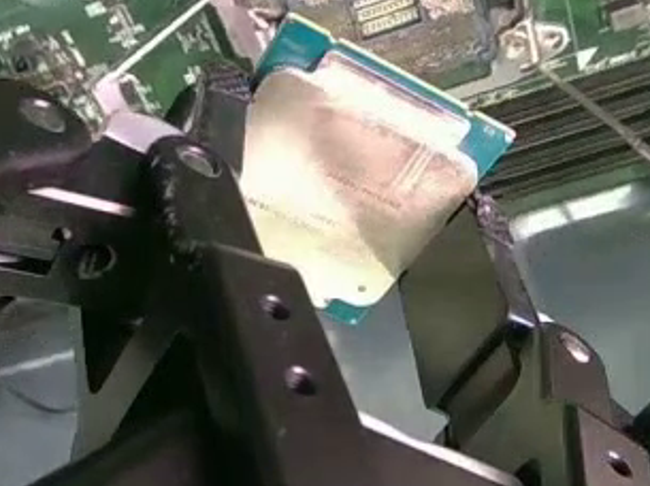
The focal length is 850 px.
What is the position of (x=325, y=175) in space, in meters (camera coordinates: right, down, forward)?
(0.000, -0.011, 0.145)

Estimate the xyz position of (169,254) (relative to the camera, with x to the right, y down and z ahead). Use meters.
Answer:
(-0.018, 0.001, 0.095)

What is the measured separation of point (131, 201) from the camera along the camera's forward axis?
10.6 centimetres

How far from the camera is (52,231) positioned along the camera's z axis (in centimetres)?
9.9

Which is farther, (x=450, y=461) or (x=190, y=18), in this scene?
(x=190, y=18)

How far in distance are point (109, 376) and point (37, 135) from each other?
30mm

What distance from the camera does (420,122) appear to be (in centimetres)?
14.0

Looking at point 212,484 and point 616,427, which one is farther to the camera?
point 616,427

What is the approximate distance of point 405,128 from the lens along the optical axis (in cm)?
14.0

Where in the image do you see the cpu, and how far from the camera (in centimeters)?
[352, 152], 14.2 centimeters

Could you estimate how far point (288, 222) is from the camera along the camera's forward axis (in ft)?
0.49

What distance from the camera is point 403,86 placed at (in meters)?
0.14

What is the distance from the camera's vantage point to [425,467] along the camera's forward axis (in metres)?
0.09

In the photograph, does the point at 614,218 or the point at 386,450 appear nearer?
the point at 386,450

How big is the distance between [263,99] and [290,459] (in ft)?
0.26

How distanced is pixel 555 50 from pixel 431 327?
0.515ft

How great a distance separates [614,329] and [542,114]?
0.243ft

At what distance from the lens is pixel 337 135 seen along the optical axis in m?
0.14
